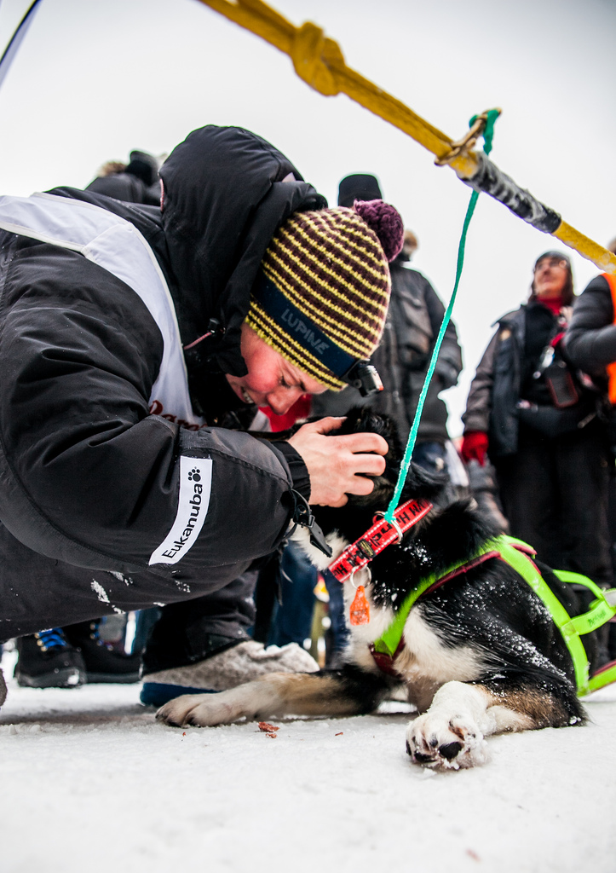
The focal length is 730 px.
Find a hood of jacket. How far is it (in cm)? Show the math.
Location: (223, 231)
Opposite edges: (197, 371), (239, 129)
Span in pixels = sqrt((239 - 197)**2 + (371 - 129)**2) = 246 px
True span ~ 36.5 cm
Distance from the camera = focal length * true span / span in pixels = 730 * 36.5 / 246 = 108.3 cm
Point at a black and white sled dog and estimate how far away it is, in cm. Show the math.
Location: (443, 639)
Opposite edges: (160, 709), (590, 635)
Span in pixels = sqrt((590 - 160)**2 + (709 - 635)**2) = 436 px
True span ~ 69.4 cm
Distance from the camera = focal length * true span / span in pixels = 730 * 69.4 / 436 = 116.2 cm
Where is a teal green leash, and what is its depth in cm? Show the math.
Location: (444, 322)
Opposite edges: (392, 517), (497, 109)
Span in pixels = sqrt((497 - 392)**2 + (517 - 109)**2) = 421 px
True span ~ 54.3 cm
Distance from the camera = focal length * true span / span in pixels = 730 * 54.3 / 421 = 94.2 cm
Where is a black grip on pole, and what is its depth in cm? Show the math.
Location: (512, 195)
Opposite edges: (474, 153), (556, 228)
Span in pixels = sqrt((556 - 474)**2 + (228 - 153)**2) = 111 px
True span ~ 12.1 cm
Distance from the camera = focal length * true span / span in pixels = 730 * 12.1 / 111 = 79.6 cm
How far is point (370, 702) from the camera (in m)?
1.263
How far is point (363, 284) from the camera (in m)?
1.097
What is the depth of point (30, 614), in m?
1.073
